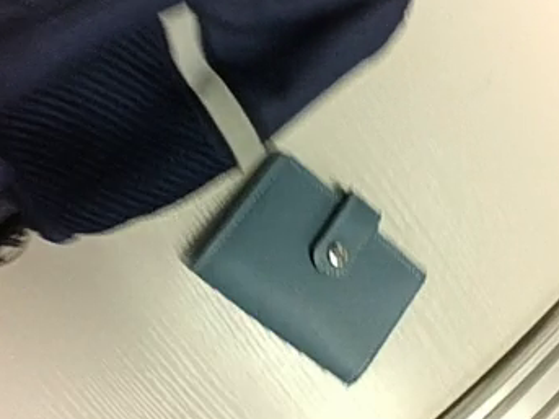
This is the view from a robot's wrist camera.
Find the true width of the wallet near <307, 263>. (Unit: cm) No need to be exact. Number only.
11
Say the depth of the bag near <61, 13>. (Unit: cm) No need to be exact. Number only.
13
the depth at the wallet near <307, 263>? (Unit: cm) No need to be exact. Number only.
27
